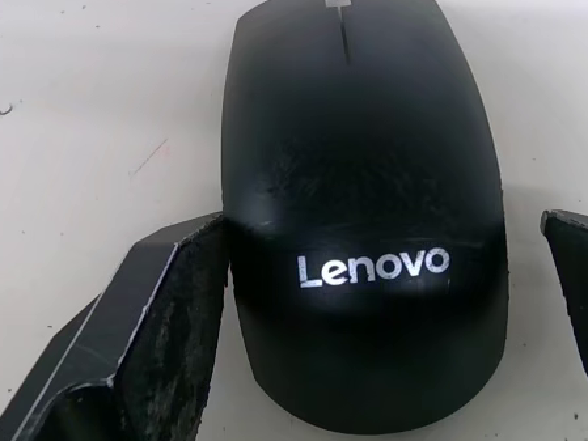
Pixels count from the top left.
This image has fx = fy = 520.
So how far away from us is the mouse cover at pixel (358, 187) in this picture? Use a full sentence.
Answer:
The mouse cover at pixel (358, 187) appears at a camera distance of 91 mm.
How far back from the lens is point (456, 109)? Use a full sentence.
Answer:
The range from the camera to point (456, 109) is 100 mm.
how far is it point (449, 220) to the mouse cover at pixel (358, 187)
Use a full sentence.
Answer:
As the crow flies, point (449, 220) to the mouse cover at pixel (358, 187) is 17 mm.
Let me check the distance from point (325, 193) to point (541, 229). Use a full sentence.
Answer:
The real-world distance between point (325, 193) and point (541, 229) is approximately 49 mm.
Tell me the distance between the camera and point (449, 220). Use a full sentence.
Answer:
The camera sees point (449, 220) at a depth of 89 mm.
Tell me the distance between the camera and point (312, 39). Use a full sentence.
Answer:
From where the picture was taken, point (312, 39) is about 109 mm away.
Looking at this photo, what's the depth of point (541, 229)? Use a full sentence.
Answer:
The z-distance from the camera to point (541, 229) is 105 mm.
